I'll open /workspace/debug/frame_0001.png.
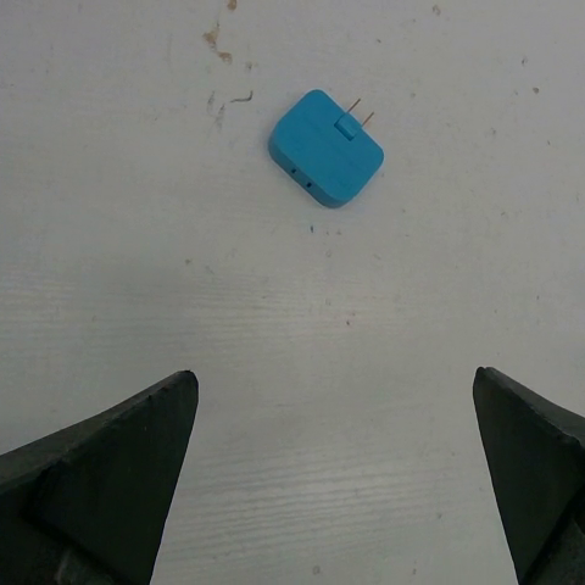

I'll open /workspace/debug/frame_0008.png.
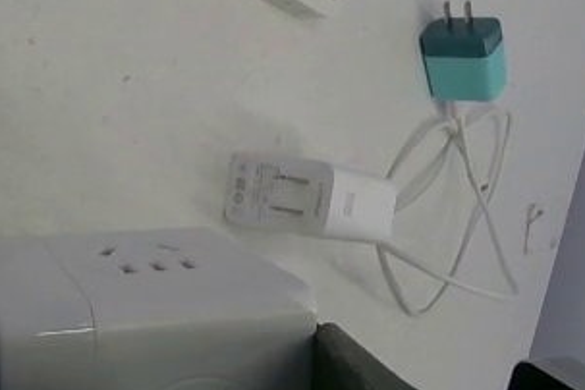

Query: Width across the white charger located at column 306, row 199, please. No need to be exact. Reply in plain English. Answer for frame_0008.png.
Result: A grasp on the white charger located at column 306, row 199 requires a jaw opening of about 3 cm.
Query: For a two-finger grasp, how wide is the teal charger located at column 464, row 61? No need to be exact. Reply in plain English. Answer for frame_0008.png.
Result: The teal charger located at column 464, row 61 is roughly 5 cm across.
